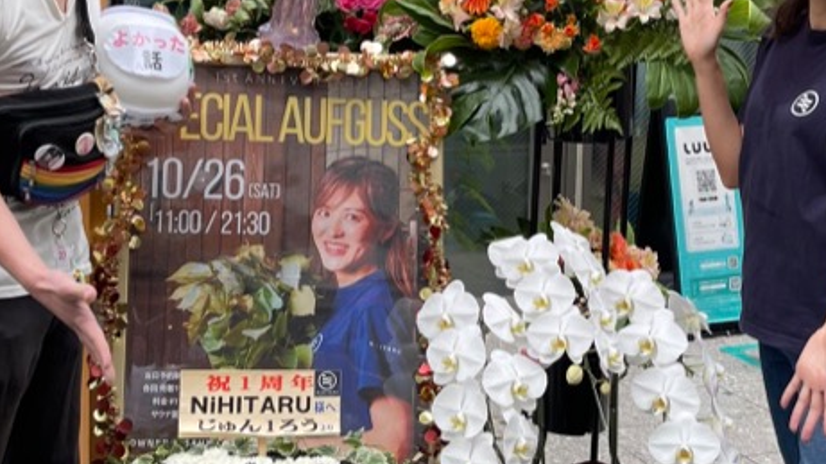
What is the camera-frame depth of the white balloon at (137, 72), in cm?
315.0
